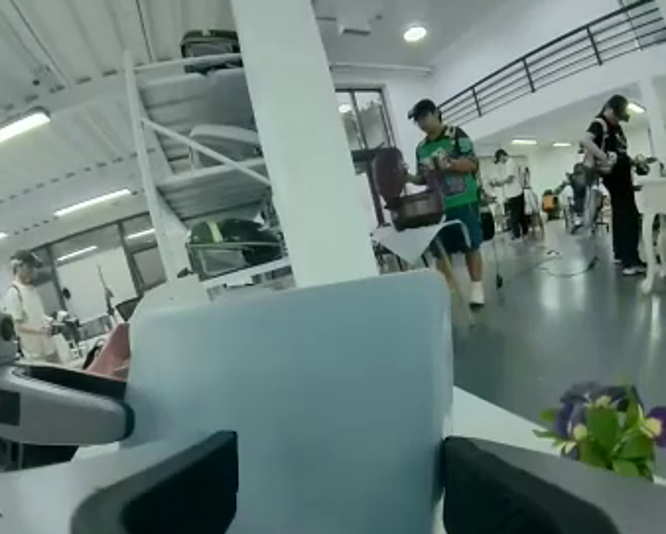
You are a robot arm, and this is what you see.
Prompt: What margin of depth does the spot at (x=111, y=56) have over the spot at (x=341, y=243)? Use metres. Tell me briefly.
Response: Approximately 0.78 m.

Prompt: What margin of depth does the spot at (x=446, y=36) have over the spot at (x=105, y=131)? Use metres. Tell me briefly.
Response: Approximately 2.98 m.

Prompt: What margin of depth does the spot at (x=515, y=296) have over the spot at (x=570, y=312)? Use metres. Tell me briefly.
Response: Approximately 0.58 m.

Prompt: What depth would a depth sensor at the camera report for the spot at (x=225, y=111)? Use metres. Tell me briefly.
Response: Looks like 1.48 m.

